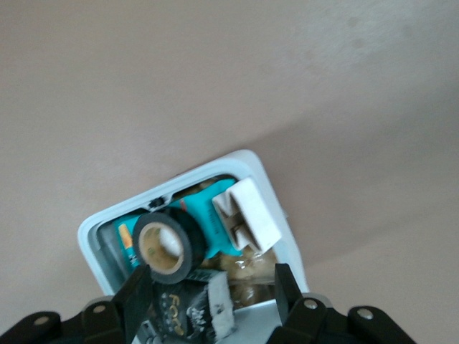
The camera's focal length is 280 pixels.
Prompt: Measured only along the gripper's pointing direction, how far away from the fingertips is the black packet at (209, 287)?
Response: The black packet at (209, 287) is 1.9 in ahead.

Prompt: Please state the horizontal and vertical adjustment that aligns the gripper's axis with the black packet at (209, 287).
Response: It's 0.2 in left and 1.4 in down.

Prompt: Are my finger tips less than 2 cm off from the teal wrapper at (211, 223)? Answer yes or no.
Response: no

